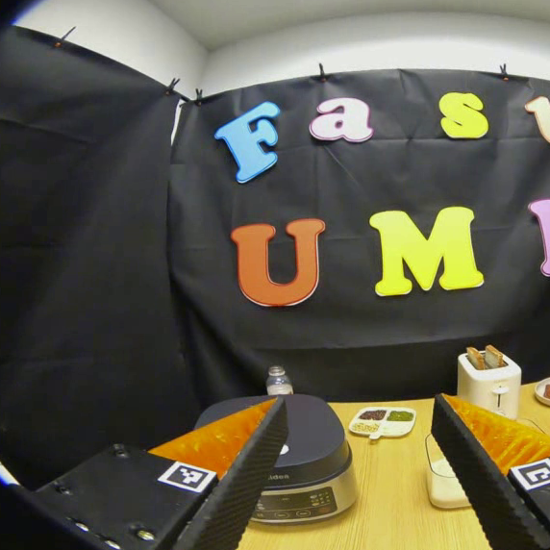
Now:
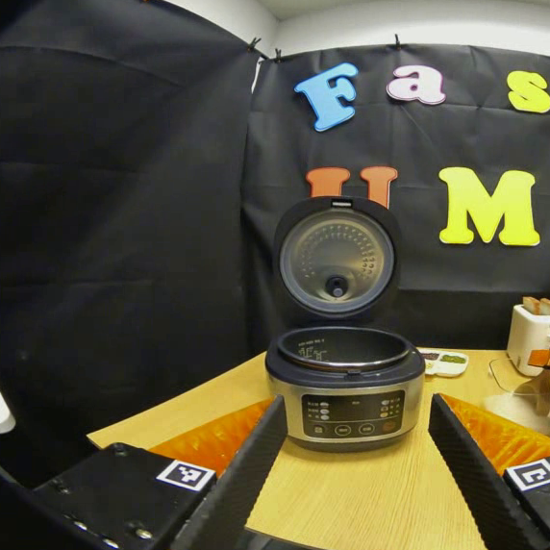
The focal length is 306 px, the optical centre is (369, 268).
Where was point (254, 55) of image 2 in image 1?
[174, 98]
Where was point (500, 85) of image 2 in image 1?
[432, 111]
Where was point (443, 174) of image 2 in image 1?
[374, 220]
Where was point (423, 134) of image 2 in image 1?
[350, 176]
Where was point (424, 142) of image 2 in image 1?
[352, 186]
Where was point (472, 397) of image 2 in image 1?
[421, 468]
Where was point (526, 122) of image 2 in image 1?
[461, 150]
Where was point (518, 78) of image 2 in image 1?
[452, 101]
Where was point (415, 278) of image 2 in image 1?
[353, 335]
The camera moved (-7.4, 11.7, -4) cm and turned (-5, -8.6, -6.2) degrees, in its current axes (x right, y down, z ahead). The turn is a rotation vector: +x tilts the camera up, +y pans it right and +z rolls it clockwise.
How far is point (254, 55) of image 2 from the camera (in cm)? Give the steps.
Match in image 1: (174, 98)
Lens distortion: too large to triangulate
Depth ≈ 103.5 cm
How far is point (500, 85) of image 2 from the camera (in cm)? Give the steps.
Match in image 1: (432, 111)
Lens distortion: too large to triangulate
Depth ≈ 96.1 cm
